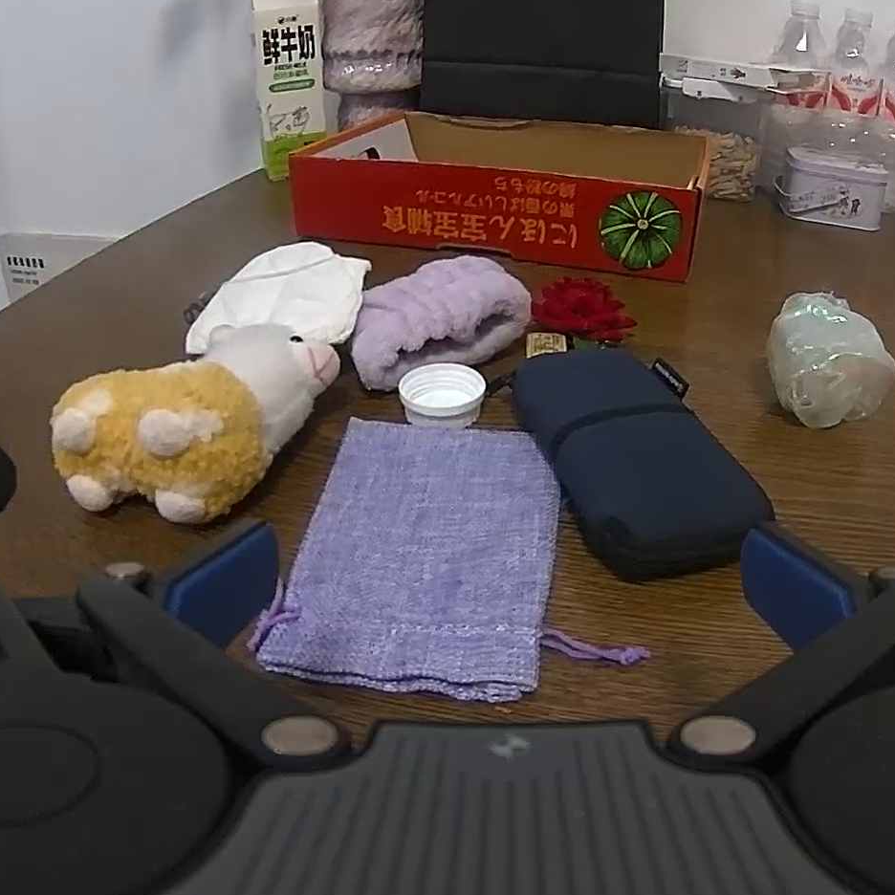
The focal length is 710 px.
Name the smaller of the two real objects: the white bottle cap at pixel [442, 393] or the purple woven pouch at pixel [425, 556].
1) the purple woven pouch
2) the white bottle cap
2

To drag the dark blue case at pixel [636, 460] across to the tin at pixel [832, 187], does it go up or down in the image?
1) up
2) down
1

Relative to where the purple woven pouch at pixel [425, 556] is, is the tin at pixel [832, 187] closer to the lens or farther from it?
1) closer
2) farther
2

For a robot that picked up the purple woven pouch at pixel [425, 556], which way would it carry it to reach the dark blue case at pixel [636, 460], left or right in the frame?
1) left
2) right
2

In image coordinates, is the red flower at pixel [583, 309] located right or left of the tin at pixel [832, 187]?
1) right
2) left
2

Which side is the purple woven pouch at pixel [425, 556] on compared to the white cloth at pixel [287, 297] in the image, right or left?
1) left
2) right
2

Which way along the image's horizontal axis does the white cloth at pixel [287, 297] need to go to meet the white bottle cap at pixel [442, 393]? Pick left or right.
1) left
2) right
2

